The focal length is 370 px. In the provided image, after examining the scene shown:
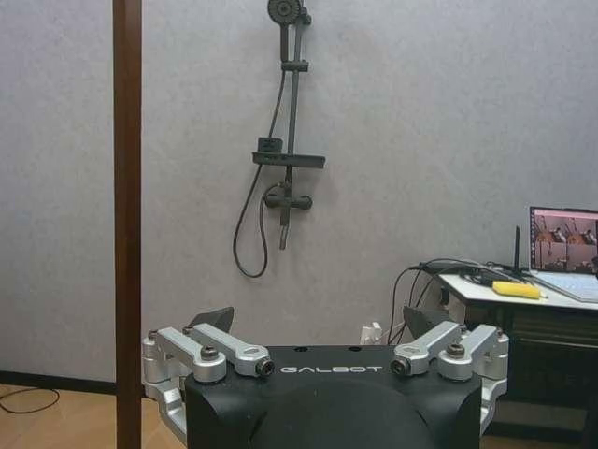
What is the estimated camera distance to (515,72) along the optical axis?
55.94 inches

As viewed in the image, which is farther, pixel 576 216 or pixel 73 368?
pixel 73 368

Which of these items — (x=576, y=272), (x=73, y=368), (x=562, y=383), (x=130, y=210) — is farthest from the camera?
(x=73, y=368)

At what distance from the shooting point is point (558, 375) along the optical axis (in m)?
1.445

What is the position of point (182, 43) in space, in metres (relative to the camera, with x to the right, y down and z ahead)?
(-0.485, -0.760, 1.496)

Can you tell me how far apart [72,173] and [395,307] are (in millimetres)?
1508

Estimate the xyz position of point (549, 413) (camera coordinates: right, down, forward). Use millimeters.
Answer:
(1057, 786, 1551)

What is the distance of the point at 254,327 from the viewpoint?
1614mm

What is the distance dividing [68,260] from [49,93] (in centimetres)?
72.7

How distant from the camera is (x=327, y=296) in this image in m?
1.576

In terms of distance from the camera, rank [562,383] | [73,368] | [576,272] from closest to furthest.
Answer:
[576,272] → [562,383] → [73,368]

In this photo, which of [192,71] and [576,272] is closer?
[576,272]

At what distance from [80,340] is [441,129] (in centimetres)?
183.5

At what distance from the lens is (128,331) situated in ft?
2.472

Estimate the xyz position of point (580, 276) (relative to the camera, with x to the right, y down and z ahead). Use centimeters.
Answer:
(95.9, 16.2, 125.2)

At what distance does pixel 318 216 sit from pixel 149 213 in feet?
2.395

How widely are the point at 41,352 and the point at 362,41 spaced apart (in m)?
1.981

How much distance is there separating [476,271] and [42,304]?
185.3cm

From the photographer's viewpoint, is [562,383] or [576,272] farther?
[562,383]

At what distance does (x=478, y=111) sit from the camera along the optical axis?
144.8 centimetres

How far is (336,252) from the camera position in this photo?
155.2 centimetres

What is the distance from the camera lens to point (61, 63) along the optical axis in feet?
5.040

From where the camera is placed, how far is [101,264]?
64.24 inches
